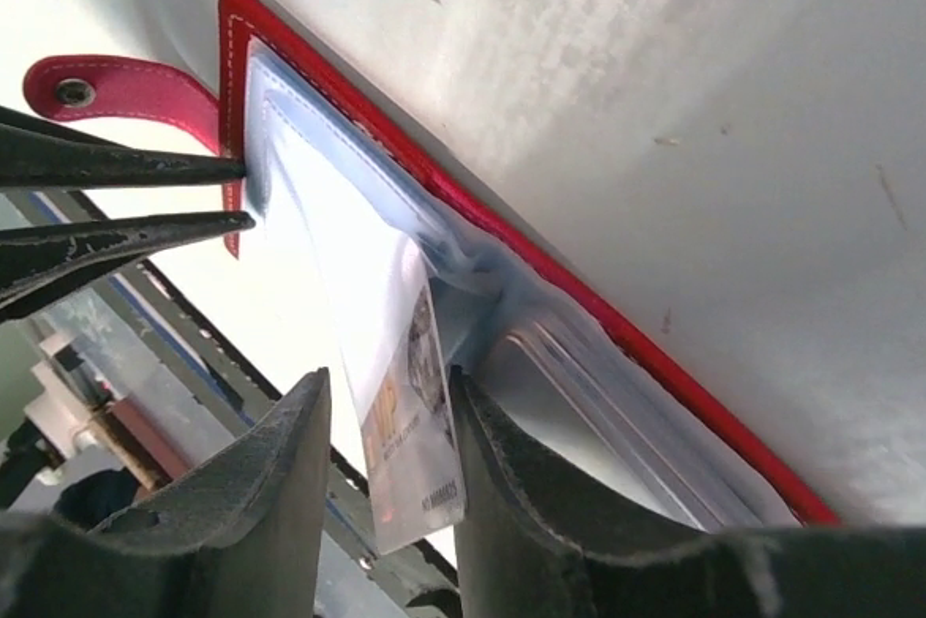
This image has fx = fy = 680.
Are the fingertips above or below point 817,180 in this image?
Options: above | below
below

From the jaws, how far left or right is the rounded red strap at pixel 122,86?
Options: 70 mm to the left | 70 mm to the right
70 mm to the left

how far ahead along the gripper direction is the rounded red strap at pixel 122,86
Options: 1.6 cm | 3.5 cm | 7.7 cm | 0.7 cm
7.7 cm

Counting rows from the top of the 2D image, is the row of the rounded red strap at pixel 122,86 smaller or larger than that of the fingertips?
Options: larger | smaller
smaller

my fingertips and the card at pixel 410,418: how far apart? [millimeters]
10 mm

